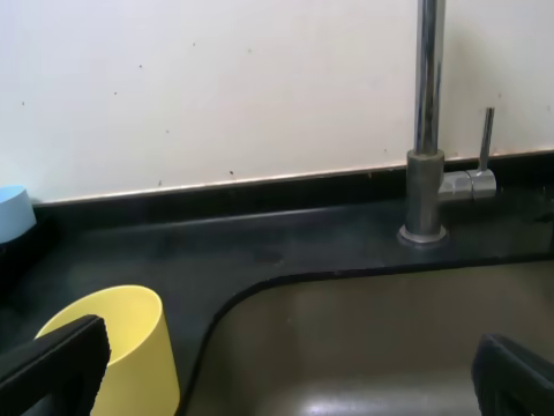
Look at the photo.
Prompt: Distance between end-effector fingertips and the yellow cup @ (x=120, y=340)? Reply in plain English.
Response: I estimate 21.5 cm.

